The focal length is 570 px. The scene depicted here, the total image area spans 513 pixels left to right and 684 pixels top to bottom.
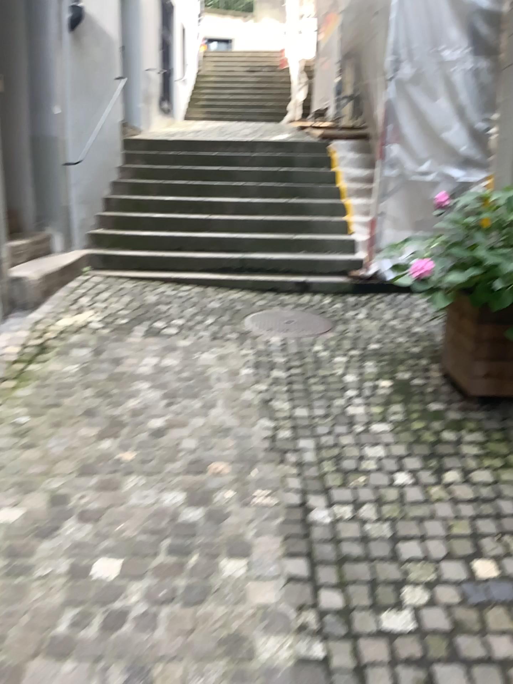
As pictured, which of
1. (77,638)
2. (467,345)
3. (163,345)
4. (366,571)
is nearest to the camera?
(77,638)

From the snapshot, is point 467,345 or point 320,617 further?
point 467,345

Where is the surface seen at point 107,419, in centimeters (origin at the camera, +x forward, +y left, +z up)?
(289, 75, -43)

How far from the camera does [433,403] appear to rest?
9.98 feet

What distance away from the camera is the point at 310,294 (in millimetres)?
4953

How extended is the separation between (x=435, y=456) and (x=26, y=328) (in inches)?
109

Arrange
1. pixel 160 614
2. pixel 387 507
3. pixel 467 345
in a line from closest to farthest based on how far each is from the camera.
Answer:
pixel 160 614 → pixel 387 507 → pixel 467 345

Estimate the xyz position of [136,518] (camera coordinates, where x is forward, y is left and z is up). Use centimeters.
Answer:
(218, 45, -70)

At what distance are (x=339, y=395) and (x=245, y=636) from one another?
1704 mm

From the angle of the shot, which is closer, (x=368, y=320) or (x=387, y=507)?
(x=387, y=507)

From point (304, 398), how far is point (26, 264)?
2.30 meters

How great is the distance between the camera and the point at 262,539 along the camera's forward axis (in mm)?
2094

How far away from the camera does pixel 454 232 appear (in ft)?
9.05

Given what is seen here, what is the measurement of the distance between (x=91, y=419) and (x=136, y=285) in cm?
213

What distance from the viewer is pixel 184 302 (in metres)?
4.59

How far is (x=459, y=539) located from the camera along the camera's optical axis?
2.05 metres

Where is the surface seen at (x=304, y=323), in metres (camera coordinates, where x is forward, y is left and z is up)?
(4.31, -0.37, 0.08)

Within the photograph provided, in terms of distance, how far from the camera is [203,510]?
223cm

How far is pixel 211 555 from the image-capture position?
2014mm

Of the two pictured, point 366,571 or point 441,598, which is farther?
point 366,571

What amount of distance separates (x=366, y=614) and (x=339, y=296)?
3346 millimetres

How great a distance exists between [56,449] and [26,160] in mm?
2094

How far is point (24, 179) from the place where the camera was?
372 cm
